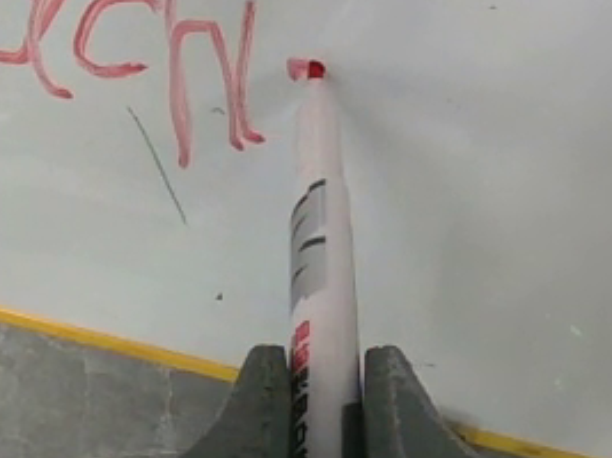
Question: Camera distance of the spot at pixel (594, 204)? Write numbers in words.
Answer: twenty centimetres

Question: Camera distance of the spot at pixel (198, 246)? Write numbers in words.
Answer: twenty-four centimetres

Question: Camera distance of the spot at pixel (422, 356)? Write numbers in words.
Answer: twenty-five centimetres

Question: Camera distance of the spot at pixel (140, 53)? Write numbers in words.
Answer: twenty centimetres

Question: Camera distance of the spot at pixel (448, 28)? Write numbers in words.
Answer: eighteen centimetres

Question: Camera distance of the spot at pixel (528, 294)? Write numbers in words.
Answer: twenty-three centimetres

